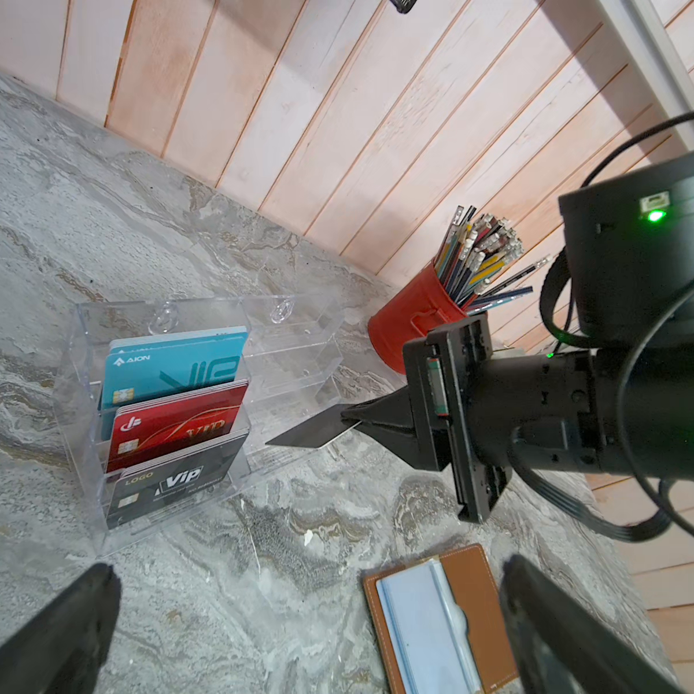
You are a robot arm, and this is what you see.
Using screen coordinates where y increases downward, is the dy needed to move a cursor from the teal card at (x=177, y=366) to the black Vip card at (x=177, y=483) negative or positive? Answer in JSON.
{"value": "positive"}

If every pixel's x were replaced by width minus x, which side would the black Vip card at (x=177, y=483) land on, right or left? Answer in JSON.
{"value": "right"}

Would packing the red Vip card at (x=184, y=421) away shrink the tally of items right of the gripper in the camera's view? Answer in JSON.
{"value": "no"}

